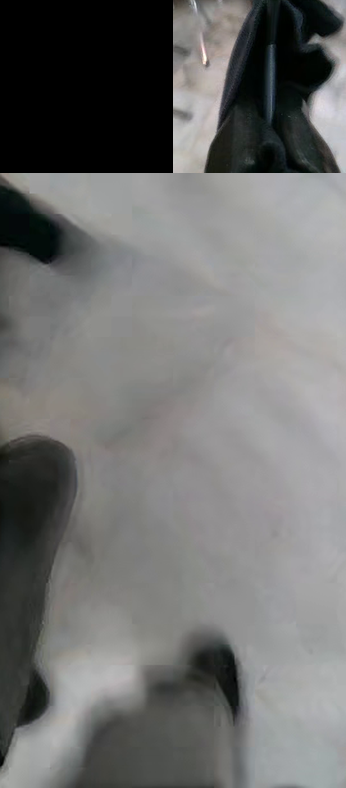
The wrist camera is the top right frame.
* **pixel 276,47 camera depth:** 8.7 centimeters
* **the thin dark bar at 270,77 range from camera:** 7.8 centimeters
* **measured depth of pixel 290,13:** 8.2 centimeters
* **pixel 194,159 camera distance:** 79.7 centimeters
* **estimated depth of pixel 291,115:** 6.8 centimeters
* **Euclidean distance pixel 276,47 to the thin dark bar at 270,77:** 1.7 centimeters
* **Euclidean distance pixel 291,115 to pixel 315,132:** 0.9 centimeters
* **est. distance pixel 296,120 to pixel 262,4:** 4.6 centimeters
